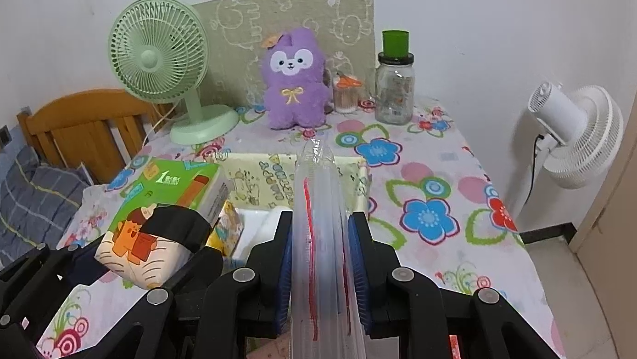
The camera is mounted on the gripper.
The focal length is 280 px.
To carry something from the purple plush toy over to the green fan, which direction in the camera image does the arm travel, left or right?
left
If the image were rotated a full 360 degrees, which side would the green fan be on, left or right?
left
